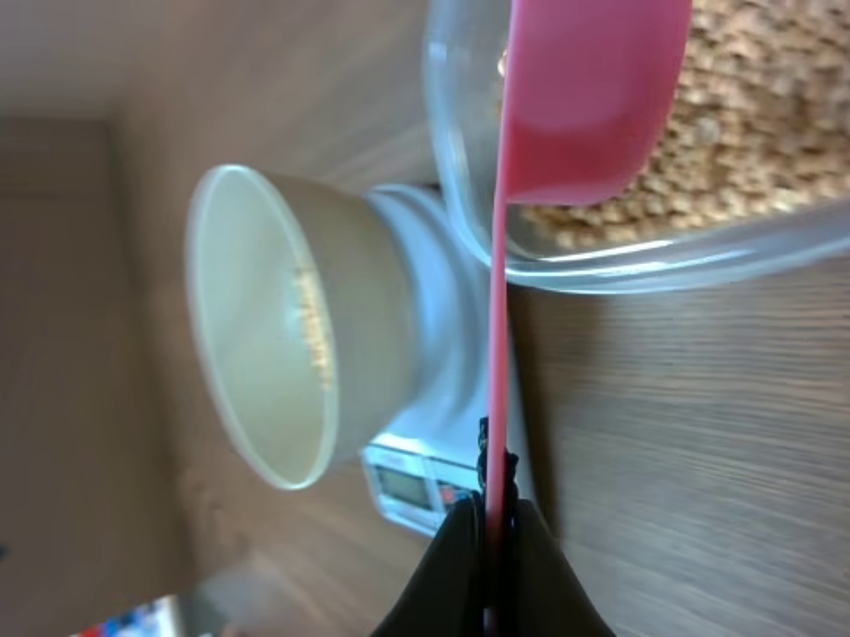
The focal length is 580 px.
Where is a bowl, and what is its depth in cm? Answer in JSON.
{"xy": [335, 388], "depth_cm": 24.0}
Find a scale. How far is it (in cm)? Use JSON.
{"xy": [422, 453], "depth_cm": 34.7}
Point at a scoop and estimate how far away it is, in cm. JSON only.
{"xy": [595, 50], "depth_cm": 11.4}
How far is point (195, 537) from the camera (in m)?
0.93
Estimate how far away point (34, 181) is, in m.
0.83
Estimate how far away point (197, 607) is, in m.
1.02
